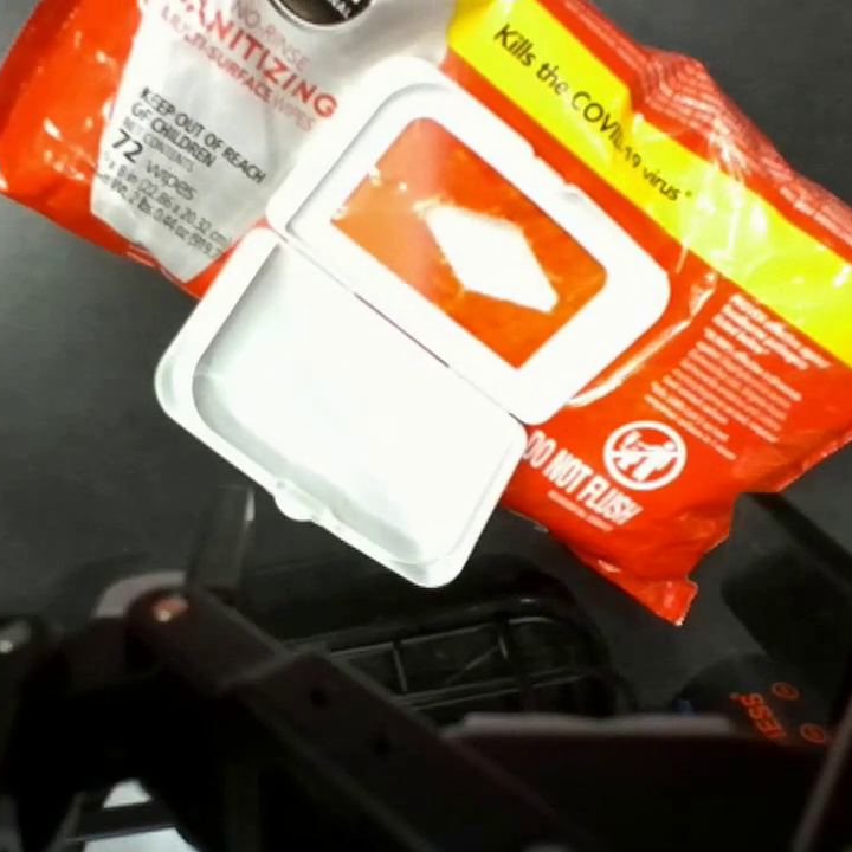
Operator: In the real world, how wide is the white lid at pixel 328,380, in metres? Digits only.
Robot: 0.119
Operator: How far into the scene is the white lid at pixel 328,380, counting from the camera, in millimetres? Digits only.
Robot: 255
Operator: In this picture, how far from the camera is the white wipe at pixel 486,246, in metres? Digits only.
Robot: 0.253
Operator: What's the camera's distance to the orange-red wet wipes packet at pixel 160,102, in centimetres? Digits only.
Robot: 23.3
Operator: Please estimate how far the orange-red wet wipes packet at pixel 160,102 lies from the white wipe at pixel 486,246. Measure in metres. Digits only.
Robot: 0.100
